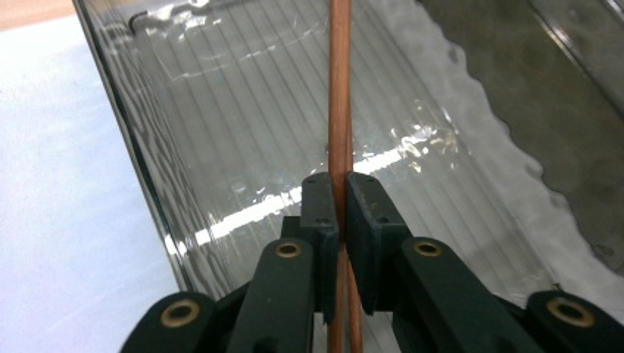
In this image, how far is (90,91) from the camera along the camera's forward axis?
0.18m

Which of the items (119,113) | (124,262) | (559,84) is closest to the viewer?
(119,113)

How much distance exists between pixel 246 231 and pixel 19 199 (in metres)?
0.11

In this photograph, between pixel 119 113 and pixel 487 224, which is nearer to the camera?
pixel 119 113

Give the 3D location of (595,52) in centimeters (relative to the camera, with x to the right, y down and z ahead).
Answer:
(12.1, -5.4, 13.6)

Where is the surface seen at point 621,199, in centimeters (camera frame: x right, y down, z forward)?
(11.7, 0.8, 12.0)

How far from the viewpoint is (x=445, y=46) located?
0.17 m

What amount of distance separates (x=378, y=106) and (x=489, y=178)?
7.4 centimetres

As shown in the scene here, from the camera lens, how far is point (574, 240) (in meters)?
0.15

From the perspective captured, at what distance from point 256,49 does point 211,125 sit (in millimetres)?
57

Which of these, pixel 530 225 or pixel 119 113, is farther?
pixel 530 225

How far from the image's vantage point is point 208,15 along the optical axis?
0.20m

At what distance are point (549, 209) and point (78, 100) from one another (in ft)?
0.82

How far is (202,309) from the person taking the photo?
5.7cm

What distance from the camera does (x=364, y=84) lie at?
192 millimetres

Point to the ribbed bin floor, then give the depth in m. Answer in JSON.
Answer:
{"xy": [221, 131], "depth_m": 0.174}

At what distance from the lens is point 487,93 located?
0.512 feet

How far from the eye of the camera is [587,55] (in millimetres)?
138
